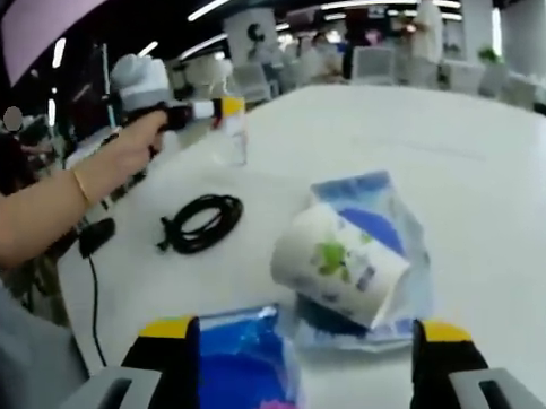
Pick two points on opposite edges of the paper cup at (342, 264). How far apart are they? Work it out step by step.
Physical span ≈ 5.7 cm
Endpoints: (316, 301), (365, 233)
Span in the image = sqrt((365 - 316)^2 + (301 - 233)^2) = 84 px
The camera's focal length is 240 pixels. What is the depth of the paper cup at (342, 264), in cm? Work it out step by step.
Distance = focal length * physical span / span in the image = 240 * 5.7 / 84 = 16.3 cm
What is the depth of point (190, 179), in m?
0.44
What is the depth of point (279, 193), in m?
0.34
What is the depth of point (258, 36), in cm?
252.5
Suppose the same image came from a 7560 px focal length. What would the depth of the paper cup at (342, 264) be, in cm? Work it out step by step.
Distance = focal length * physical span / span in the image = 7560 * 5.7 / 84 = 513.0 cm
